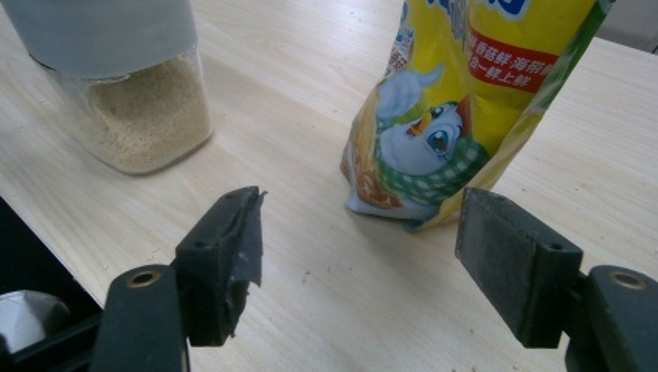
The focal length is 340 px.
Input: What depth would a depth sensor at the camera report for the pouch at <458, 99>, in centimeters?
Output: 12.9 cm.
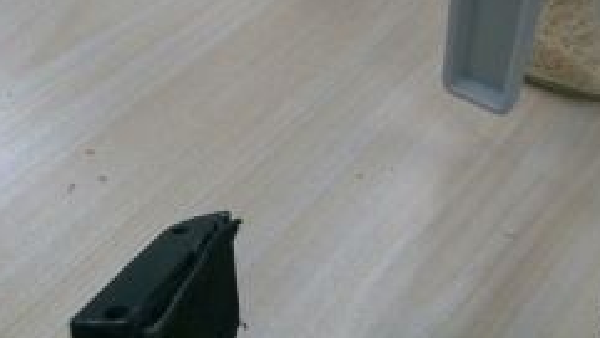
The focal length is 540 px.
Input: What depth would a depth sensor at the camera report for the spot at pixel <300, 73>, in centimeters?
Output: 20.5 cm.
